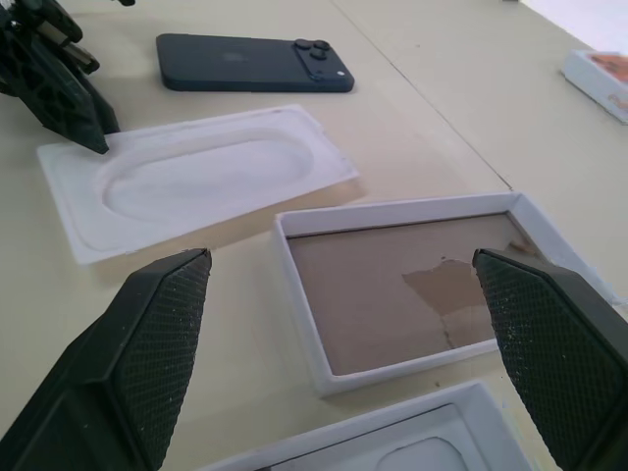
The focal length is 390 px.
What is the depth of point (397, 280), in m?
0.227
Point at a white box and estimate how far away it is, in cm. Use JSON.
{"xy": [328, 220], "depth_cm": 23.3}
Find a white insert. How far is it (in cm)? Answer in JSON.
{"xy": [171, 181], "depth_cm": 24.2}
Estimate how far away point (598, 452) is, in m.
0.061
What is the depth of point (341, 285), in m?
0.215
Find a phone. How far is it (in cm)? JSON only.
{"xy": [194, 63], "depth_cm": 31.6}
